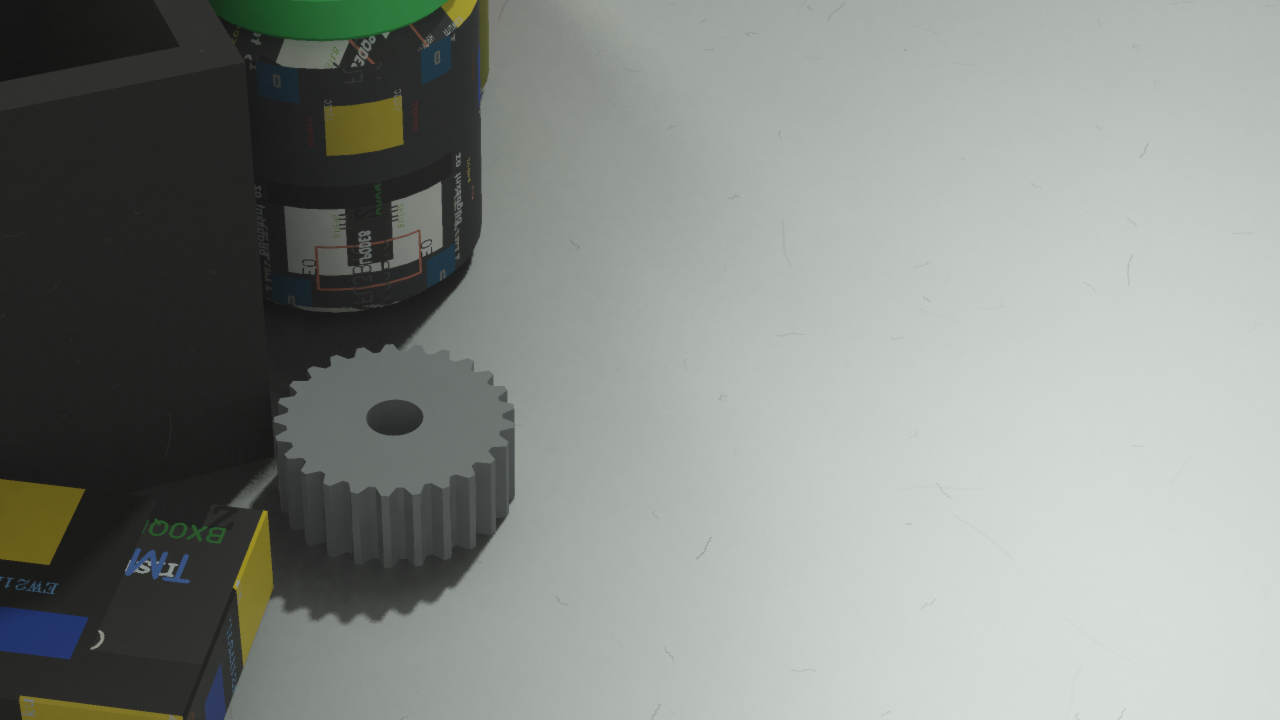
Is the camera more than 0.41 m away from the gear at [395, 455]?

yes

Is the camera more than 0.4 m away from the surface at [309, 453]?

yes

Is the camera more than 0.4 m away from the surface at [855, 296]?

yes

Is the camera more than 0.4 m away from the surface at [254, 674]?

yes

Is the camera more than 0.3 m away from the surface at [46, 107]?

yes

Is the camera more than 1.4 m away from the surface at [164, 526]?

no

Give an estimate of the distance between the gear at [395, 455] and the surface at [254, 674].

approx. 0.066 m

